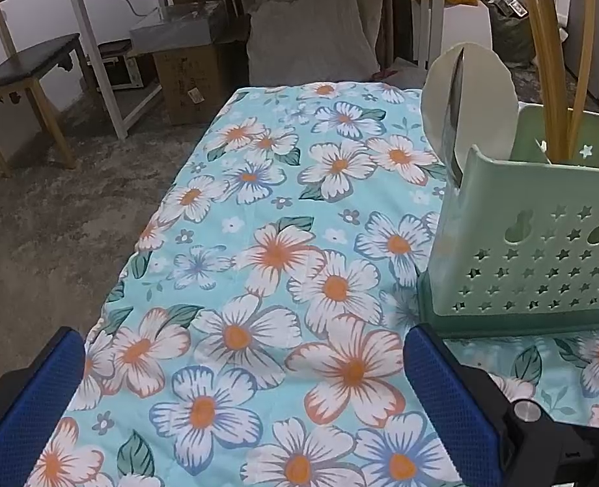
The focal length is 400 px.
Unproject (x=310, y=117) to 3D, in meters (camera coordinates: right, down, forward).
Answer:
(0.014, -0.137, 0.422)

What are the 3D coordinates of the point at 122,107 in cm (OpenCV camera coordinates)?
(-77.1, -60.1, 156.2)

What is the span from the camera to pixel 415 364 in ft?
0.366

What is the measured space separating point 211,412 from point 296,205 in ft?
0.589

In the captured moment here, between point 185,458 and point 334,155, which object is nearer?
point 185,458

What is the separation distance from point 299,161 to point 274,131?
0.070m

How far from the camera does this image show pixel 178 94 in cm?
133.0

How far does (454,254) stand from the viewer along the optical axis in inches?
8.32

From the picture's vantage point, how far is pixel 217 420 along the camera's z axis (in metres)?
0.215

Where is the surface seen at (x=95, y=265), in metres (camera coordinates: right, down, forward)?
(-0.534, 0.063, 0.956)

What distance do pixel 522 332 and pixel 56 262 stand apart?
1.097 meters

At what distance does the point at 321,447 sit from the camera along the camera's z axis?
208 mm

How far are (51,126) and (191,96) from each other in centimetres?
52.0

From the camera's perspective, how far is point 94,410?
22.3 cm

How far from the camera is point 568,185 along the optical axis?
164 millimetres

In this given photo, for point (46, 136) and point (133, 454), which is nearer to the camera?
point (133, 454)

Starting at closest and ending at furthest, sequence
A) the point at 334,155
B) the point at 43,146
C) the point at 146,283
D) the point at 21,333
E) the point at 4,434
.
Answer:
the point at 4,434, the point at 146,283, the point at 334,155, the point at 21,333, the point at 43,146

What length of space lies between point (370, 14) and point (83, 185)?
1246 millimetres

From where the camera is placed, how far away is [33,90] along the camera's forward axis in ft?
3.380

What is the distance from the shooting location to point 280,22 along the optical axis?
1.275m

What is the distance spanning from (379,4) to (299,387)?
151.0cm

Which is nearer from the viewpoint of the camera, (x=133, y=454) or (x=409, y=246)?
(x=133, y=454)

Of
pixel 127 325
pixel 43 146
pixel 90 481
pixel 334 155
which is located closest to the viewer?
pixel 90 481
